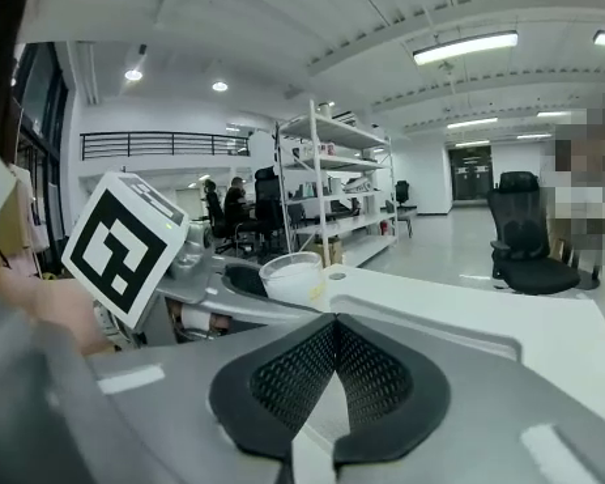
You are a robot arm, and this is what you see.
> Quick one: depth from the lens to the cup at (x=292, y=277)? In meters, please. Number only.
0.17
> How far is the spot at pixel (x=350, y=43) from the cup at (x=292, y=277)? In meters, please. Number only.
2.67
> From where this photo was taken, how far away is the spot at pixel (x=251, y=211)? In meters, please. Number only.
2.96
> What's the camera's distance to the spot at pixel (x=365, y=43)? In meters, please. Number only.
1.44
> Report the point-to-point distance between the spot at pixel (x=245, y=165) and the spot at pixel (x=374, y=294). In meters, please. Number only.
8.33
